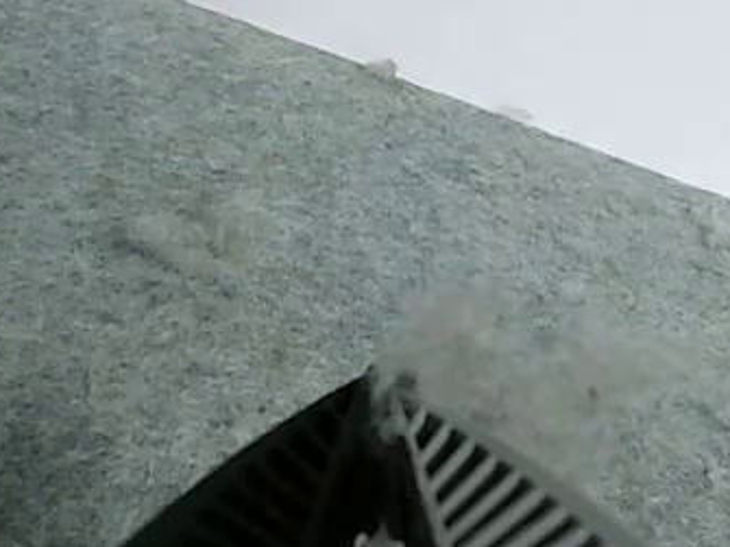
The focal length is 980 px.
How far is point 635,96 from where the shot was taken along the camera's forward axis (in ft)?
1.37

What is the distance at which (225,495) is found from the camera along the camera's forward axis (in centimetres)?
10.8

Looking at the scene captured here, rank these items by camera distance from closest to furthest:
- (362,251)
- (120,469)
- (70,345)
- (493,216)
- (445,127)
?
(120,469) < (70,345) < (362,251) < (493,216) < (445,127)

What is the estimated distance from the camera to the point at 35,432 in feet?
0.76

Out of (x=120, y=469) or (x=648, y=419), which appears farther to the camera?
(x=648, y=419)

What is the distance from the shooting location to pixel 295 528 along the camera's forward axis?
10.4cm

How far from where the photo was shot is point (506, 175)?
392 millimetres

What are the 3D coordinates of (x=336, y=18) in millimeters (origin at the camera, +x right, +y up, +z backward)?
(-12, 109, -422)

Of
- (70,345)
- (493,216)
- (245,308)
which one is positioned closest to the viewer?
(70,345)

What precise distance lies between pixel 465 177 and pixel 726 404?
0.13 metres

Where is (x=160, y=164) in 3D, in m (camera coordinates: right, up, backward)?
(-0.067, 0.036, -0.327)

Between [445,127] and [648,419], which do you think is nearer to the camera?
[648,419]

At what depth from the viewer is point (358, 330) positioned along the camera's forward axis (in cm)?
29.1

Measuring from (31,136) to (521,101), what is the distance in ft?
0.68

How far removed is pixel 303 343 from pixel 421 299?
4.9 centimetres

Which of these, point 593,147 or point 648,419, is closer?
point 648,419

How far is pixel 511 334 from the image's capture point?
31.1cm

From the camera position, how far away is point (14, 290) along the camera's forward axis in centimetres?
26.5

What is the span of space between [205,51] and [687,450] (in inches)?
9.41

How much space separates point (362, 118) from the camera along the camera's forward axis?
1.288ft

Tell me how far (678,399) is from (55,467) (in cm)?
19.0

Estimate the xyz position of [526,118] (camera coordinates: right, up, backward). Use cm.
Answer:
(7.2, 6.9, -43.3)

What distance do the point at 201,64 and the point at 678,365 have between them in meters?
0.21
